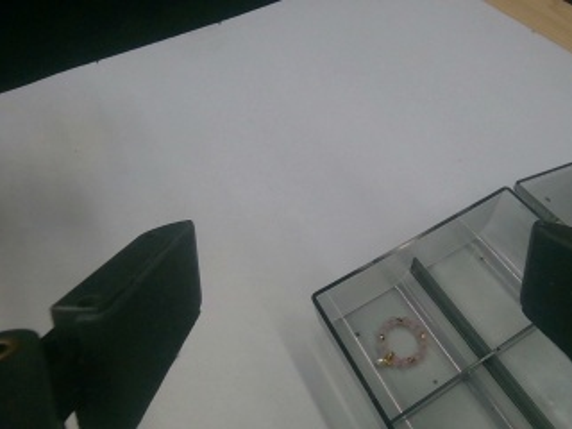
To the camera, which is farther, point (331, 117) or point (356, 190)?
point (331, 117)

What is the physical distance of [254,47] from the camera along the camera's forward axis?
0.389 m

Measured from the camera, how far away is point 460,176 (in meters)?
0.266

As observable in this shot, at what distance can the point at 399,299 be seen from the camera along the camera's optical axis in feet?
0.715

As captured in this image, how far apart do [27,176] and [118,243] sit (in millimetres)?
113

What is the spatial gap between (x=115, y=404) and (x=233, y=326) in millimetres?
167

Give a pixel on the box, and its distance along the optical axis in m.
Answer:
[479, 295], 0.213 m

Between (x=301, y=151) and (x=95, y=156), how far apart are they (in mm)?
165

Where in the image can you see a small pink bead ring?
[401,345]

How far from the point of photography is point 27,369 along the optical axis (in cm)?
5.4

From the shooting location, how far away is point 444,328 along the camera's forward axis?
0.670ft

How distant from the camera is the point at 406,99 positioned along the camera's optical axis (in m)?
0.319

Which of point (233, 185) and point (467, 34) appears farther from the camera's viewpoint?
point (467, 34)

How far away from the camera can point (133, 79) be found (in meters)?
0.379

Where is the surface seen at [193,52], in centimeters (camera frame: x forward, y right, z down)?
(39.4, -9.1, -16.1)

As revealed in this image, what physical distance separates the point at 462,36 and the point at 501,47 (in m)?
0.038

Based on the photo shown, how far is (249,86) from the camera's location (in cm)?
35.2

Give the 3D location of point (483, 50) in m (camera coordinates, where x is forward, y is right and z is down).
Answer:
(0.343, 0.183, -0.151)

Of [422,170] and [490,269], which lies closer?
[490,269]
